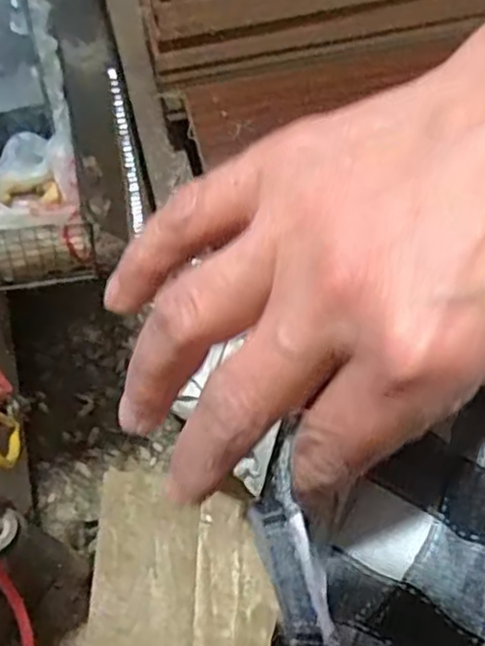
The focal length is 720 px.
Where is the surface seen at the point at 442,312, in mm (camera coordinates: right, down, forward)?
(42, -2, 150)

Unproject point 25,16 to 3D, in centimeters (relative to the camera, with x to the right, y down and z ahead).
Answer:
(-20.4, -28.8, 68.1)

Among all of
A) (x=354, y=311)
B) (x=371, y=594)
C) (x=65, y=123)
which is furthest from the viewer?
(x=65, y=123)

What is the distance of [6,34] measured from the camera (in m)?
0.68

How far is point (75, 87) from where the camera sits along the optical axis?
5.428 feet

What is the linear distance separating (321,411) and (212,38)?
629 millimetres

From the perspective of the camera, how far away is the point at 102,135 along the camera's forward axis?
1.64m

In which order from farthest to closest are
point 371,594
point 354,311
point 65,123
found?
point 65,123
point 371,594
point 354,311

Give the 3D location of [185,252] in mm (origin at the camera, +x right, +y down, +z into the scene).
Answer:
(-15, -18, 186)

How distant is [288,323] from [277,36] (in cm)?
64.9

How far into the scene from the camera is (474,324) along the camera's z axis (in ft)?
0.50

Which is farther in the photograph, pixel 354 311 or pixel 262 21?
pixel 262 21

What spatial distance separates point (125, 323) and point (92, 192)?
331 mm

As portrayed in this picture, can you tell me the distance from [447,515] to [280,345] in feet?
0.29

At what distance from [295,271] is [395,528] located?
10.2 cm

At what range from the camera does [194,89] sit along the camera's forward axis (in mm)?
767

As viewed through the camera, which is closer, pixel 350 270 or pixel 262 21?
pixel 350 270

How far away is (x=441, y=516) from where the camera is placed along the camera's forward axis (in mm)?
218

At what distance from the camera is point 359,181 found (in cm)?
16.4

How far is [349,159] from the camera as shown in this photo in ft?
0.55

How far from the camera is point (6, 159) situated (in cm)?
68.0

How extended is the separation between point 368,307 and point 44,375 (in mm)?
1375

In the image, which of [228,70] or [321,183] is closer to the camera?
[321,183]
